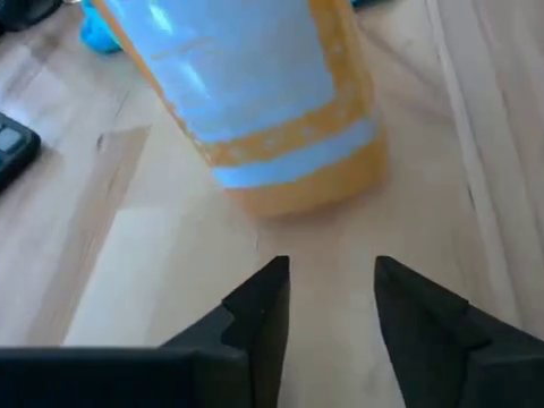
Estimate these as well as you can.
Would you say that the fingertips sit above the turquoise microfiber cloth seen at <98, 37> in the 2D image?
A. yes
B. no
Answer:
B. no
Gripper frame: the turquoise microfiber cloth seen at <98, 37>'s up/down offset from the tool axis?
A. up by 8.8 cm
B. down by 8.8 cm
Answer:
A. up by 8.8 cm
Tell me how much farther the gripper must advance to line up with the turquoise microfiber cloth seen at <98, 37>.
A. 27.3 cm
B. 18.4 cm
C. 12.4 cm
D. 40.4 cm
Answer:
A. 27.3 cm
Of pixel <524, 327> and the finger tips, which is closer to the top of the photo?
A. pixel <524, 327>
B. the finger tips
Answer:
B. the finger tips
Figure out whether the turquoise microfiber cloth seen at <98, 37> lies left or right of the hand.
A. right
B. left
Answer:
B. left
